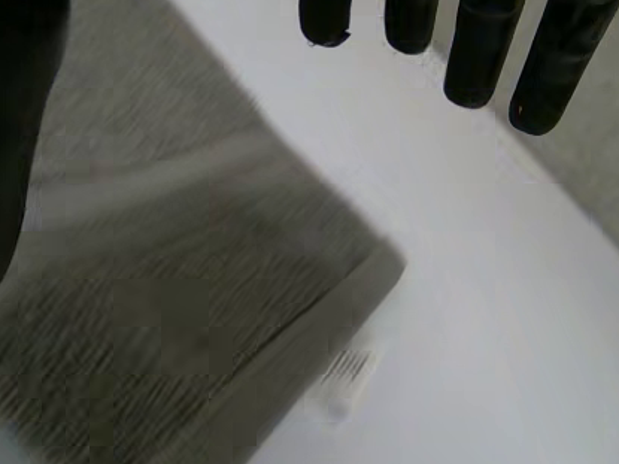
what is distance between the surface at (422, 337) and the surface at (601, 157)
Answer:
Roughly 0.347 metres
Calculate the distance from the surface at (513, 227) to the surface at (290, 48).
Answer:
Roughly 0.227 metres
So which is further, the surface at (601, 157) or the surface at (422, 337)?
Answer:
The surface at (601, 157)
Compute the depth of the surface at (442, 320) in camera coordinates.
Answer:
Roughly 0.351 metres
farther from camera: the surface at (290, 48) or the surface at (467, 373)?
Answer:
The surface at (290, 48)
